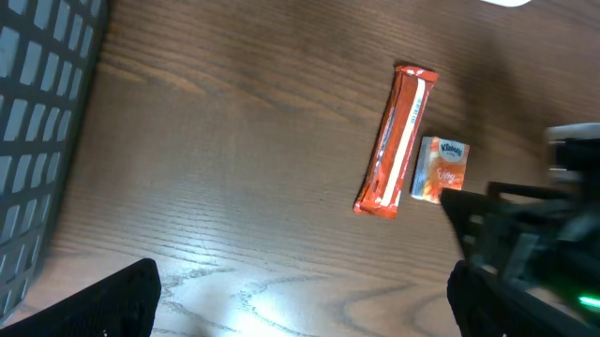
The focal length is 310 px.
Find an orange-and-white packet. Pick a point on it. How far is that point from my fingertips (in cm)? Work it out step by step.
Where the fingertips would meet: at (298, 276), depth: about 9.5 cm
Orange-and-white packet: at (378, 199), depth: about 34.9 cm
Forward = object depth - fingertip depth = 34.9 - 9.5 = 25.4 cm
Right of the fingertips: about 8.9 cm
Down from the fingertips: about 0.1 cm
Total distance = sqrt(forward^2 + right^2 + down^2) = sqrt(25.4^2 + 8.9^2 + 0.1^2) = 26.9 cm
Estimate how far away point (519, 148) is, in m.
0.40
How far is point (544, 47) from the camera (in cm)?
40.3
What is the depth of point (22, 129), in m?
0.20
